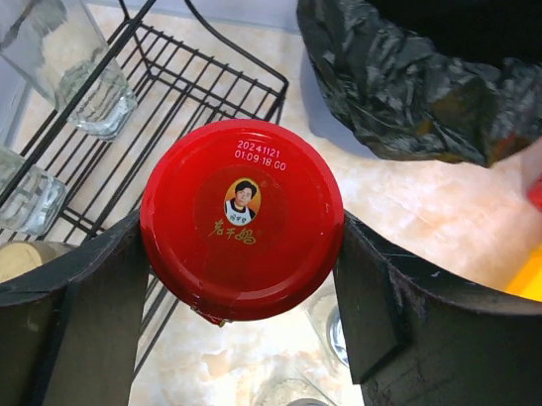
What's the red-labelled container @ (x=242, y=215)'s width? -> ~64 millimeters
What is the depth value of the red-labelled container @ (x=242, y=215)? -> ~122 millimeters
